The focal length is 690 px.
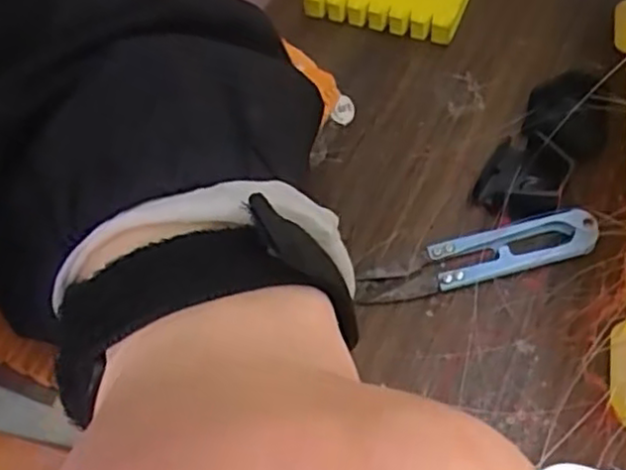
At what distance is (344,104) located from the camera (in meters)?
0.334

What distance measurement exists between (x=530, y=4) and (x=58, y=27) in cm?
25.3

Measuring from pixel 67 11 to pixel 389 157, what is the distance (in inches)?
5.75

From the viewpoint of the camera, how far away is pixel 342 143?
0.323m

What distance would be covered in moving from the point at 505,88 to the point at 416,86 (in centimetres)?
4.4

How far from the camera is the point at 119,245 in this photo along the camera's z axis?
0.173 metres

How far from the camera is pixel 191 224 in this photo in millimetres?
172

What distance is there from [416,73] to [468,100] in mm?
31

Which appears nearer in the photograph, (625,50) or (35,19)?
(35,19)

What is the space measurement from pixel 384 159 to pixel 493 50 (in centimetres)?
9.1

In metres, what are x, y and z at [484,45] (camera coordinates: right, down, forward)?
(0.091, -0.100, 0.352)

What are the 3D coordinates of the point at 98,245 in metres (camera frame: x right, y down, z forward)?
(-0.051, 0.002, 0.175)

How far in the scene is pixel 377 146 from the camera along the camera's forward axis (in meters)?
0.320

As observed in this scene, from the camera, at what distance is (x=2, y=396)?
26.9 cm

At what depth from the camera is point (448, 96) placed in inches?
13.07

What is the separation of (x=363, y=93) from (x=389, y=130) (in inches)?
1.04

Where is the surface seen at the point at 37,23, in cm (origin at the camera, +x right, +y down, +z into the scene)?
(-8.3, -6.5, 22.3)

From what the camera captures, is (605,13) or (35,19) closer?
(35,19)

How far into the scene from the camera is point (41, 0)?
0.227 metres

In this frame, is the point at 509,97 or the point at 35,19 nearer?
the point at 35,19

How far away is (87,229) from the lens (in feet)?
0.578
